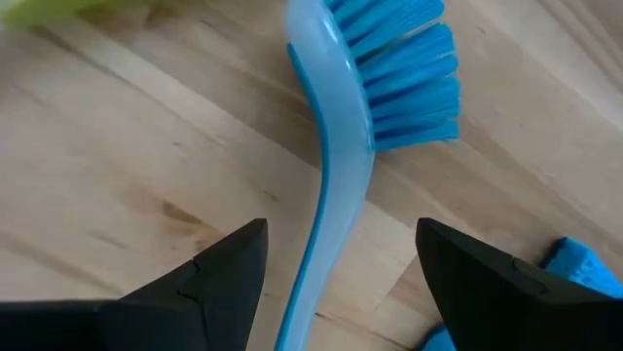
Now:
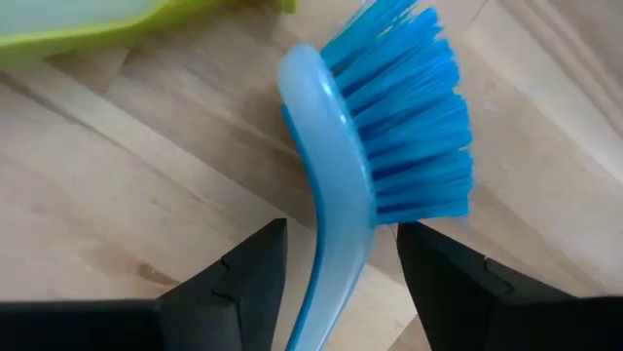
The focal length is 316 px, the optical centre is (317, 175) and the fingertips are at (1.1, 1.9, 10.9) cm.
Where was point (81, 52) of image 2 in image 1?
[107, 7]
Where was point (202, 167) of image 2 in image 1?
[218, 111]
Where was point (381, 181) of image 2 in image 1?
[376, 109]
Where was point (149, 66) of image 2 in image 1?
[170, 21]
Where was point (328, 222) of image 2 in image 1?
[331, 149]
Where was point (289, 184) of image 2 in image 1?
[296, 127]
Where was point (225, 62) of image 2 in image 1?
[237, 15]
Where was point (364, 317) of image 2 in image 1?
[368, 253]
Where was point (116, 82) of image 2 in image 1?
[139, 34]
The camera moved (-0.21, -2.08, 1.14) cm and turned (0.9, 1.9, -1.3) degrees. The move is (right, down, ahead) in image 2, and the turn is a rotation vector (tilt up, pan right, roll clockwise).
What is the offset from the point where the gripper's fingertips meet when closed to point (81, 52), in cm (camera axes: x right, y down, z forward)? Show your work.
Match in image 1: (107, 7)
Lens distortion: small
With the camera's turn undone = (107, 7) rotated by (-0.9, -1.9, 1.3) degrees = (97, 5)
Shift in y = 5 - 52 = -47 px
Pixels from centre = 5 - 175 = -170 px
Depth = (focal length * move down - pixels from centre * move ahead) / shift = (316 * (-2.08) - (-170) * 1.14) / (-47) = (-657.28 - (-193.8)) / (-47) = -463.48 / (-47) = 9.9 cm
Right of the camera ≈ -7.5 cm
Down from the camera ≈ -3.9 cm
From the fingertips = (right, down, depth) - fingertips = (-7.5, -3.9, 9.9) - (1.1, 1.9, 10.9) = (-8.6, -5.8, -1.0) cm
Between the fingers? no
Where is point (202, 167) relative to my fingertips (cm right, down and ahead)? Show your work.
Match in image 1: (218, 111)
Lens distortion: small
With the camera's turn undone = (218, 111) rotated by (-0.9, -1.9, 1.3) degrees = (208, 113)
Shift in y = 113 - 167 = -54 px
Pixels from centre = 113 - 175 = -62 px
Depth = (focal length * move down - pixels from centre * move ahead) / shift = (316 * (-2.08) - (-62) * 1.14) / (-54) = (-657.28 - (-70.68)) / (-54) = -586.6 / (-54) = 10.9 cm
Right of the camera = (x - centre x) * depth / focal length = (202 - 317) * 10.9 / 316 = -4.0 cm
Down from the camera = (y - centre y) * depth / focal length = (167 - 175) * 10.9 / 316 = -0.3 cm
From the fingertips = (right, down, depth) - fingertips = (-4.0, -0.3, 10.9) - (1.1, 1.9, 10.9) = (-5.1, -2.2, 0.0) cm
Between the fingers? no
